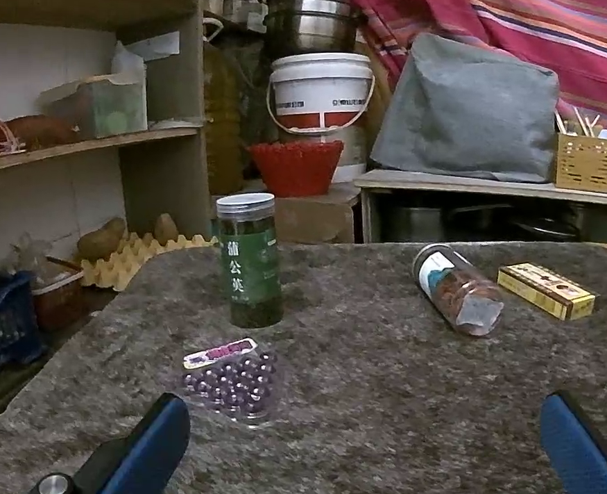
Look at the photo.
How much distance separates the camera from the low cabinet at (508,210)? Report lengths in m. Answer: 1.034 m
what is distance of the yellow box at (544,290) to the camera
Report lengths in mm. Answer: 409 mm
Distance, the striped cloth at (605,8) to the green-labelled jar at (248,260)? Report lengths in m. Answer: 1.367 m
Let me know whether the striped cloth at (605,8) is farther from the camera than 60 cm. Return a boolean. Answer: True
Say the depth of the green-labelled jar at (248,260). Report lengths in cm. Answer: 41.4 cm
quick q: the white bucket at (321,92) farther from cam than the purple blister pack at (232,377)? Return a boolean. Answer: True
